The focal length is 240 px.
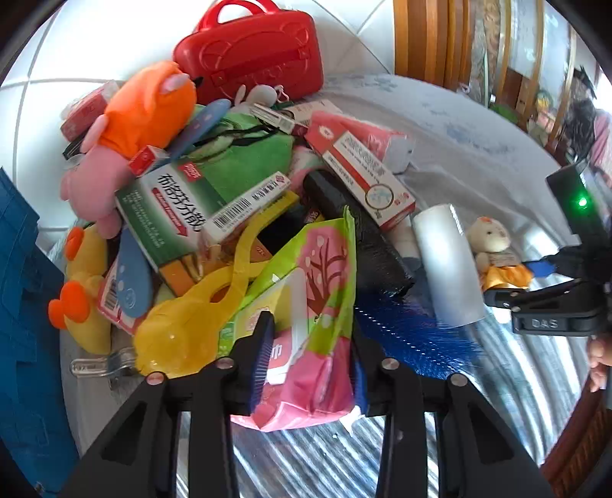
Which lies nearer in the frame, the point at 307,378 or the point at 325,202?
the point at 307,378

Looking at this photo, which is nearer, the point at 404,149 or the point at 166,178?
the point at 166,178

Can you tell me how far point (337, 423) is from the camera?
6.48 inches

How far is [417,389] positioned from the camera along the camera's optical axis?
62mm

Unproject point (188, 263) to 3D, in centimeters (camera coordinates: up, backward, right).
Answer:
(-0.4, -17.9, -9.7)

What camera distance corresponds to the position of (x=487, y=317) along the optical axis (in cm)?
18.2

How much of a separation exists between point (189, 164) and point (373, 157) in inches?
7.52

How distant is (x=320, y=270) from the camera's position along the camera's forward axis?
0.12m

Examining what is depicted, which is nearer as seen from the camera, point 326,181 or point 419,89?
point 326,181

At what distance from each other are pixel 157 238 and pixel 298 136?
223 millimetres

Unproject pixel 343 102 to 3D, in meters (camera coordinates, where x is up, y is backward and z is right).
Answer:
(0.365, -0.457, 0.089)

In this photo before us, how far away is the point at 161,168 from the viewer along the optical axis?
0.19m

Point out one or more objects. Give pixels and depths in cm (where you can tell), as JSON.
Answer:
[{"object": "red case", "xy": [253, 50]}, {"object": "tissue pack", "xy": [306, 326], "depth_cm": 11.2}]

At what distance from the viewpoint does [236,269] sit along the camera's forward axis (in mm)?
176

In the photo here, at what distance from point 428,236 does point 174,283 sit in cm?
22.1

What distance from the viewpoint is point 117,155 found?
0.524ft

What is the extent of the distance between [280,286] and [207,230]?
9.0cm

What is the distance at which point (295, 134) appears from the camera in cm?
28.6
